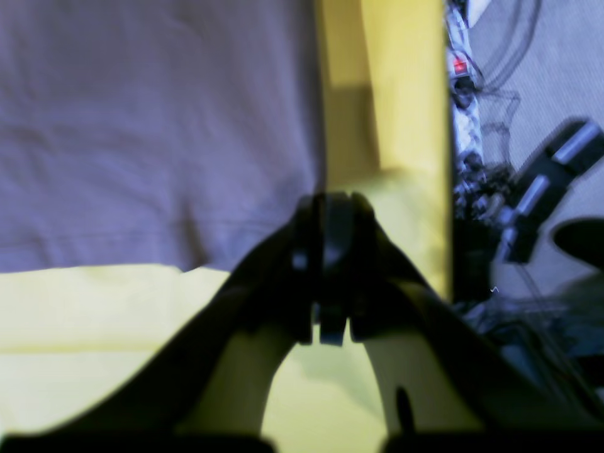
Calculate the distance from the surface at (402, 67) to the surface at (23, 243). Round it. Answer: Approximately 25 cm.
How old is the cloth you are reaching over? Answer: I can't tell from a photo.
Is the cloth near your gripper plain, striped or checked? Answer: Plain
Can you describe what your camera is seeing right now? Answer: My dark gripper is over a greyish-purple piece of fabric on a pale yellow surface, with cables and dark equipment blurred on the right.
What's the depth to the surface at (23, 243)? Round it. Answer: It's roughly 23 cm from the lens.
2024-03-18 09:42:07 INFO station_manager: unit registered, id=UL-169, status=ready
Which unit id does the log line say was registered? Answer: The registered unit id is UL-169.
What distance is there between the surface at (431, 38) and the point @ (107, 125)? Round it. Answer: approx 17 cm
